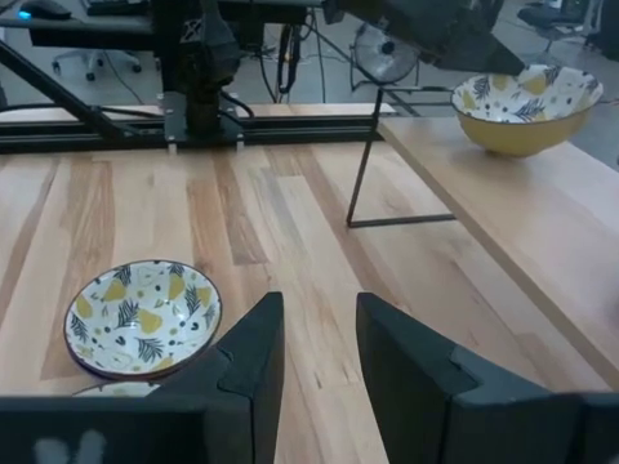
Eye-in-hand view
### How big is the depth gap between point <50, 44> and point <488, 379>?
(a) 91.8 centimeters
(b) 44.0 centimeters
(a) 91.8 centimeters

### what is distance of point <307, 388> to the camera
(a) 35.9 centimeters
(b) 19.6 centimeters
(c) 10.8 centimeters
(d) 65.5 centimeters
(a) 35.9 centimeters

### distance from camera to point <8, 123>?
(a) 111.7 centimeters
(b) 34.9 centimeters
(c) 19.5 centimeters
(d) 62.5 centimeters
(d) 62.5 centimeters

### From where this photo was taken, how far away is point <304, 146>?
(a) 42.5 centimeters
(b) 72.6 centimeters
(b) 72.6 centimeters

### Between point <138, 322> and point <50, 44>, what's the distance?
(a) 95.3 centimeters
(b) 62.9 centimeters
(a) 95.3 centimeters

